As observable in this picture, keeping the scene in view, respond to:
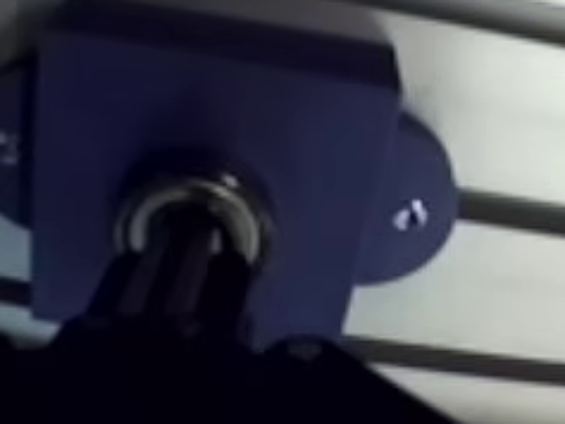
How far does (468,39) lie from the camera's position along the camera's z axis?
20.1 cm

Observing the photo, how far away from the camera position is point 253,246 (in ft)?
0.621

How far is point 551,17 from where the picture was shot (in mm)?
202

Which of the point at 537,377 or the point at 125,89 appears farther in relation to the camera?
the point at 537,377

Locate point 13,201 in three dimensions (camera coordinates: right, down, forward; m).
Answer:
(-0.065, -0.002, 0.216)

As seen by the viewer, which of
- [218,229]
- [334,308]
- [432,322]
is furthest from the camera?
[432,322]

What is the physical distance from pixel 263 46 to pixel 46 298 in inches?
3.11

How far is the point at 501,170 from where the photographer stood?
21.7cm

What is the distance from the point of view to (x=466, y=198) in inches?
8.97

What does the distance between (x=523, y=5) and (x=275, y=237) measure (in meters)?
0.077

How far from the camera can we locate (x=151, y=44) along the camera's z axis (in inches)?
7.11

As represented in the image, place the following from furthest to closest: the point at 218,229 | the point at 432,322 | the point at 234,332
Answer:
the point at 432,322 > the point at 218,229 > the point at 234,332

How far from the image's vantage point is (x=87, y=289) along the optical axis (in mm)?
209

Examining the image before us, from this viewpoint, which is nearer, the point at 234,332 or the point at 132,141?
the point at 234,332

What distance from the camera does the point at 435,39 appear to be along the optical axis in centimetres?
20.1

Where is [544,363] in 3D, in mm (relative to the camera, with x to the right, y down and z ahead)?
(75, 44, 254)

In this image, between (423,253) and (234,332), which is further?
(423,253)

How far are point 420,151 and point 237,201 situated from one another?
0.047 m

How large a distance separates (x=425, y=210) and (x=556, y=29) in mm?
53

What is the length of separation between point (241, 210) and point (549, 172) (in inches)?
3.15

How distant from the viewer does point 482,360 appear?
0.253m

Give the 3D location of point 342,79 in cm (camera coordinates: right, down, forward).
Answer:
(1.2, -2.7, 18.3)

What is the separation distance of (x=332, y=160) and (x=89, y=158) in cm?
5.2
